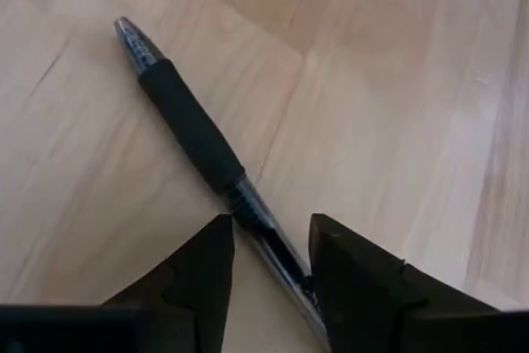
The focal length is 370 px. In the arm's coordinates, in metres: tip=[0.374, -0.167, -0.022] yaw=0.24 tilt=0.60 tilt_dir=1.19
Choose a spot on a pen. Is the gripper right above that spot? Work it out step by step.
Pen: at (196, 133)
Where the gripper would land: (260, 231)
Offset right in the image ≈ -0.026 m
Offset up in the image ≈ 0.023 m
Image right, in the arm's axes = (cos(yaw), sin(yaw)) = (cos(0.24), sin(0.24)) = (0.971, 0.238)
Image up, in the arm's axes = (-sin(yaw), cos(yaw)) = (-0.238, 0.971)
Move = offset right × image right + offset up × image up = -0.026 × (0.971, 0.238) + 0.023 × (-0.238, 0.971) = (-0.031, 0.016) m
New position = tip + move = (0.374, -0.167) + (-0.031, 0.016) = (0.343, -0.151) m
Length of the move = √((-0.031)² + 0.016²) = 0.035 m
Lined up (within 0.02 m)? 0.035 ≥ 0.02, so no
